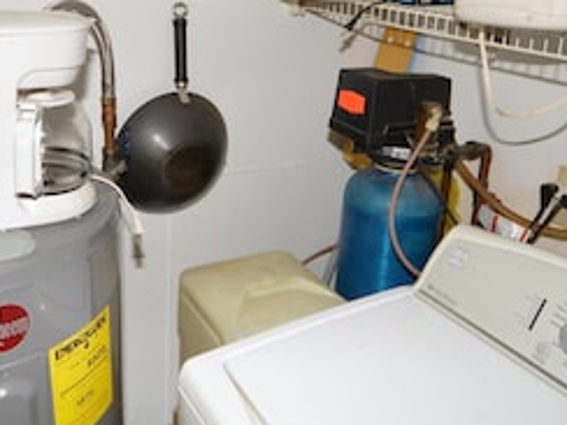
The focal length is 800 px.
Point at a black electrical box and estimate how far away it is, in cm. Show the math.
Location: (384, 105)
Edge pixels: (331, 121), (449, 89)
Apparent size = √((449 − 331)² + (121 − 89)²) = 122 px
Real size ≈ 20.3 cm
Distance from the camera = focal length × real size ÷ apparent size = 800 × 20.3 ÷ 122 = 133.1 cm
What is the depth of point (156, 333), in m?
1.510
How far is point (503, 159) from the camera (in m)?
1.352
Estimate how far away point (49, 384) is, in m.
0.984
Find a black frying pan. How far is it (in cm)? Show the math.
Location: (173, 140)
Edge pixels: (161, 212), (184, 5)
Apparent size = √((184 − 161)² + (212 − 5)²) = 208 px
Real size ≈ 34.9 cm
Distance from the camera = focal length × real size ÷ apparent size = 800 × 34.9 ÷ 208 = 134.2 cm
